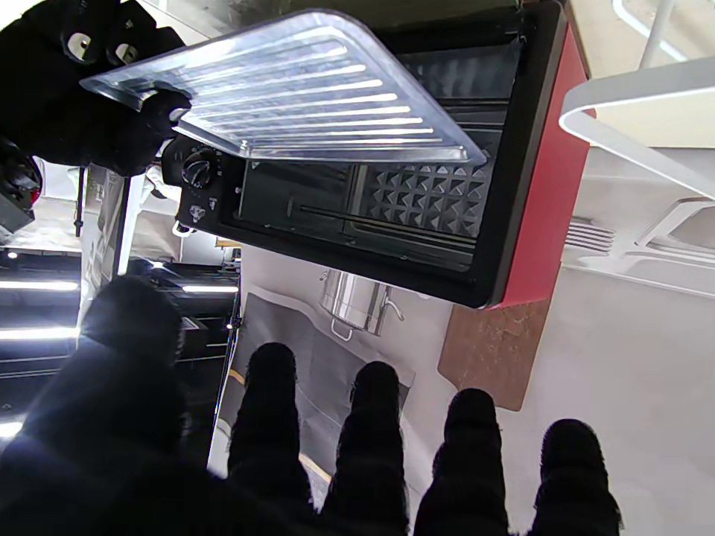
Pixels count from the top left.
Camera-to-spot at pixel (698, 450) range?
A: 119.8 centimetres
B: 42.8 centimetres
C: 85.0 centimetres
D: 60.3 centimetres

B: 42.8 centimetres

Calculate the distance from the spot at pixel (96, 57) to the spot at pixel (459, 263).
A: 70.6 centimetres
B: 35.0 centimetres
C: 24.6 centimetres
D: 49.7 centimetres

C: 24.6 centimetres

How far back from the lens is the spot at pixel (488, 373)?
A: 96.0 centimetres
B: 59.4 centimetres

B: 59.4 centimetres

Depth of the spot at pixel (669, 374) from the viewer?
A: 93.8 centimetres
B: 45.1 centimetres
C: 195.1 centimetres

B: 45.1 centimetres

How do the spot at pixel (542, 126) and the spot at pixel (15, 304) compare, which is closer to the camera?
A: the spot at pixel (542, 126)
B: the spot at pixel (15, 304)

A: the spot at pixel (542, 126)

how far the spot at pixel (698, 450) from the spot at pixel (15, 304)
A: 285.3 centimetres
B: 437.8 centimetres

B: 437.8 centimetres

